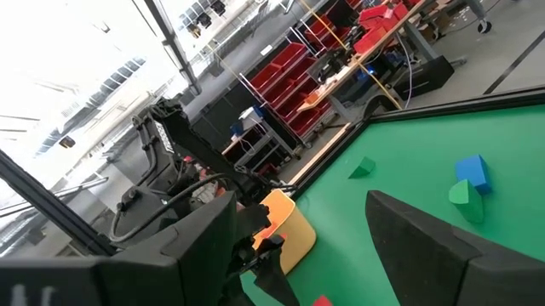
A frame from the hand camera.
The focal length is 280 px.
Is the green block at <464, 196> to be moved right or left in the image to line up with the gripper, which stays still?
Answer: left
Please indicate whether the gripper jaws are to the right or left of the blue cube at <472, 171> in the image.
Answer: left
